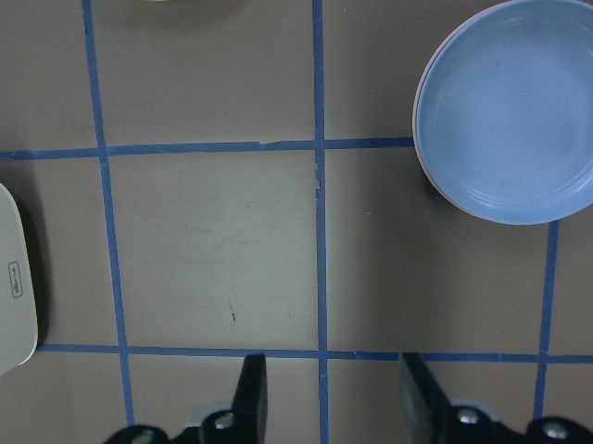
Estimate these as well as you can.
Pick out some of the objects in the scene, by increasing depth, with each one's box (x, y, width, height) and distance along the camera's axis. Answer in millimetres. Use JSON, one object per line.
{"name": "blue plastic bowl", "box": [413, 0, 180, 225], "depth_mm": 419}
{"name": "white plastic object", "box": [0, 184, 38, 192], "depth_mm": 479}

